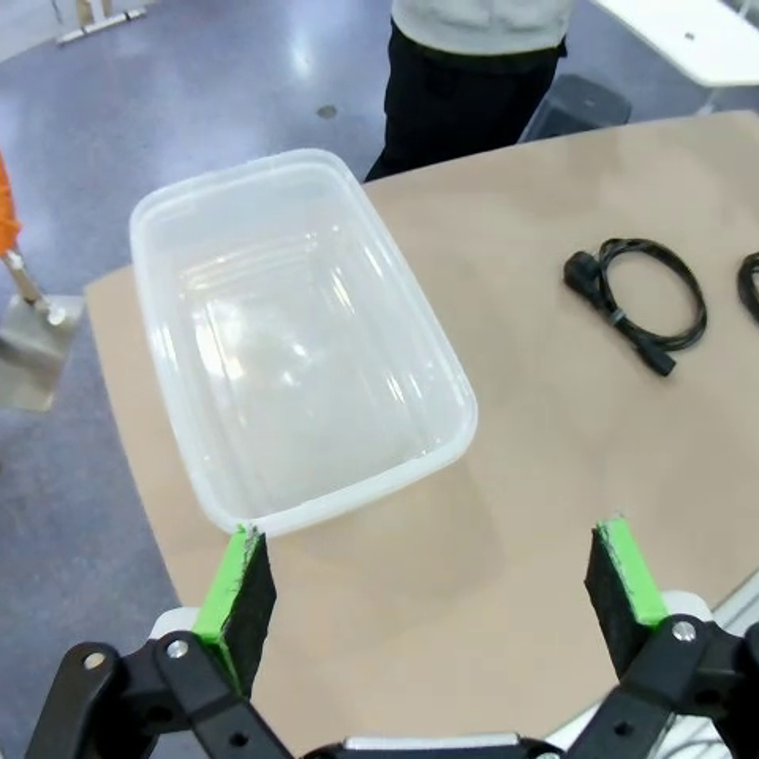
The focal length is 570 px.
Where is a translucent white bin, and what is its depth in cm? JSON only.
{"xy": [317, 391], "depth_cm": 51.7}
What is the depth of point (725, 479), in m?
0.549
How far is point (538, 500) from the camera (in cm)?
51.1
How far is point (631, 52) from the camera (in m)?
2.459
